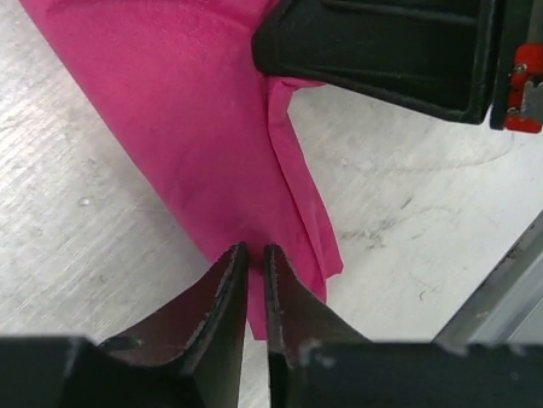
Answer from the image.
The range from the camera to the spot at pixel [121, 292] is 16.4 centimetres.
In this image, the depth of the spot at pixel [250, 28] is roughly 15.7 centimetres.
The Euclidean distance from the spot at pixel [250, 28] to the spot at pixel [402, 57] measures 5.5 centimetres.
